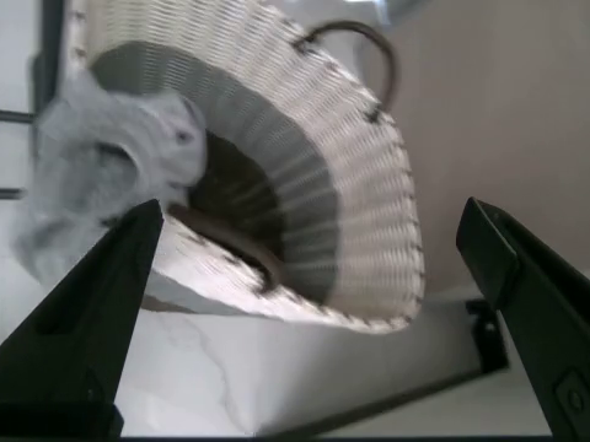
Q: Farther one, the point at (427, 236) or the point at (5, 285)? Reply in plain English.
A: Given the point at (427, 236) and the point at (5, 285), the farther one from the lens is the point at (427, 236).
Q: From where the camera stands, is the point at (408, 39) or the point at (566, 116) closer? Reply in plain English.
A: Measured from the camera, the closer of the point at (408, 39) and the point at (566, 116) is the point at (566, 116).
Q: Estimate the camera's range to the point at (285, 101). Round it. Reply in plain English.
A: The distance between the lens and the point at (285, 101) is 62 centimetres.
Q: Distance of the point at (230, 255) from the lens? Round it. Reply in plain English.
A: From the lens, the point at (230, 255) is about 35 centimetres away.
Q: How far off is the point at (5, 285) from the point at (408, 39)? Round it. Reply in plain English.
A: Measured point to point, the point at (408, 39) and the point at (5, 285) are 116 centimetres apart.
